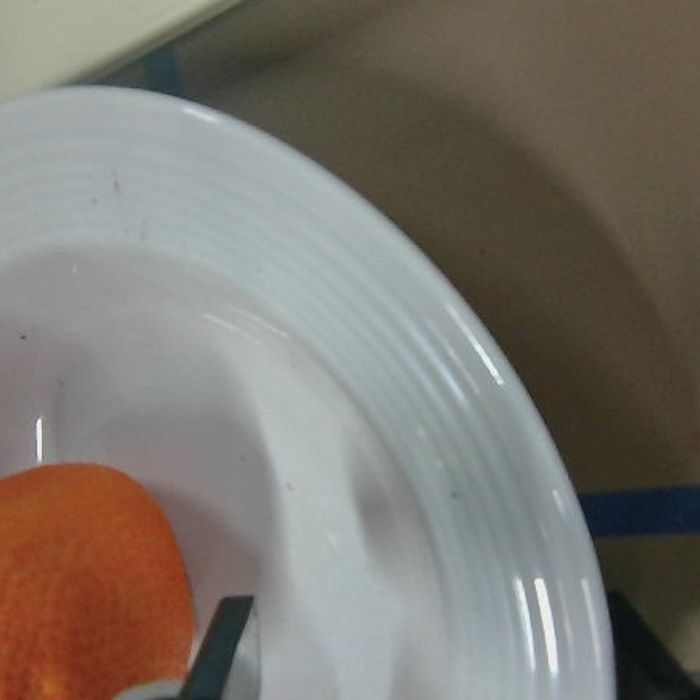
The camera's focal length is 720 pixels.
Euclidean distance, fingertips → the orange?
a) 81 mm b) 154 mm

a) 81 mm

